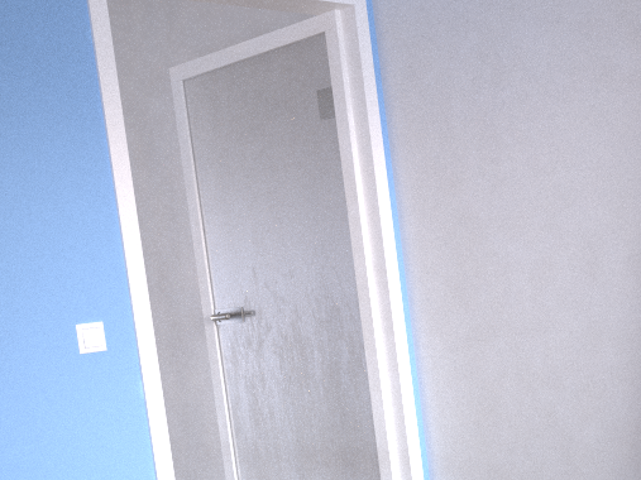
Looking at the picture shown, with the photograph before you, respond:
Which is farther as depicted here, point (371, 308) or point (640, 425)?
point (371, 308)

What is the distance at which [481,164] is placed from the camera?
11.8 ft

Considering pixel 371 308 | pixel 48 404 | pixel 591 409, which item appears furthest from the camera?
pixel 371 308

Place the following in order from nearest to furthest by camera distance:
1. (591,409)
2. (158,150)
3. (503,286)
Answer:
(591,409) → (503,286) → (158,150)

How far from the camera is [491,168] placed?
3.57 metres

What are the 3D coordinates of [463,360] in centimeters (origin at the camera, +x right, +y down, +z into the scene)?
(47, 40, 370)

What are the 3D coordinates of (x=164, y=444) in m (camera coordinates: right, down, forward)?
(-0.44, 0.58, 3.21)

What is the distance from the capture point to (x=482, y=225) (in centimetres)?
361

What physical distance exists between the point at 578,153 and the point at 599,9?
405 millimetres

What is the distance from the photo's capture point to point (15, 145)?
3.06m

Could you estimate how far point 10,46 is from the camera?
3.09m

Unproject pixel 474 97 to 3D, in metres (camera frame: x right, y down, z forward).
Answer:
(0.49, -0.45, 3.61)

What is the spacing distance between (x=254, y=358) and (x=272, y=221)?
1.76 ft

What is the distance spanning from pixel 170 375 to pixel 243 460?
804mm

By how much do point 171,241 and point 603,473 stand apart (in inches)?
93.9

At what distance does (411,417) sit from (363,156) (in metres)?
0.91

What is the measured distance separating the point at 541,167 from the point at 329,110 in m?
0.87

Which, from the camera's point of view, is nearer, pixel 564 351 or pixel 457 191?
pixel 564 351

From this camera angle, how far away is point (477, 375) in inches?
144

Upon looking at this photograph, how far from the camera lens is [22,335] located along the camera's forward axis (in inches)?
118

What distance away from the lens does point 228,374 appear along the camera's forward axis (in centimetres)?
446

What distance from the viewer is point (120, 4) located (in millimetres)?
5155

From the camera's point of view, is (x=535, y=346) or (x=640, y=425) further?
(x=535, y=346)
